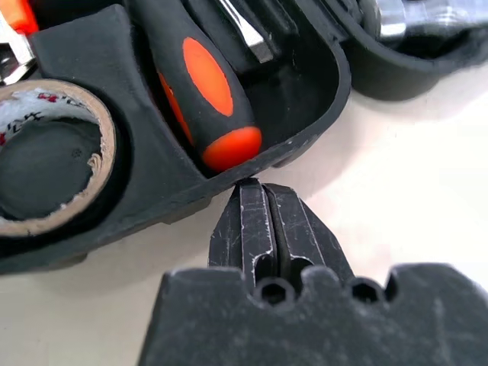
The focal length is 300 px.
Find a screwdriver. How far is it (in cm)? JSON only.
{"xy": [209, 103], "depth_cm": 10.0}
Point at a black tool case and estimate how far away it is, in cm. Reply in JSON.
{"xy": [88, 45], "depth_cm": 10.9}
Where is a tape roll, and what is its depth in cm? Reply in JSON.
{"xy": [34, 101], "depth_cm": 10.1}
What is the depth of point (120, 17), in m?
0.11
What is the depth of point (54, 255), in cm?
7.8
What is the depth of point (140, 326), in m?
0.10
